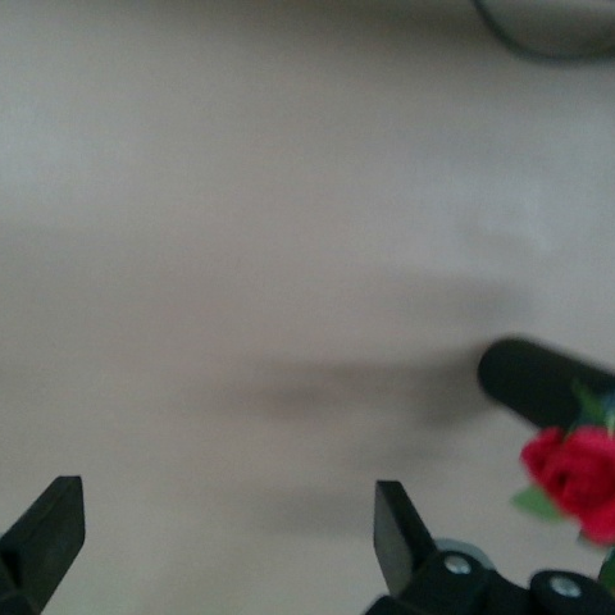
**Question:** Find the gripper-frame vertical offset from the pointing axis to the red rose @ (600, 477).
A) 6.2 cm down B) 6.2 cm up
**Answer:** A) 6.2 cm down

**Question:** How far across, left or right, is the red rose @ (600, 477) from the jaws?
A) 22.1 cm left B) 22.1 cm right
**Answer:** B) 22.1 cm right

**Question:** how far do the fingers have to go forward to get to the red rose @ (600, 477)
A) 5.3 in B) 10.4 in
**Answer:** A) 5.3 in

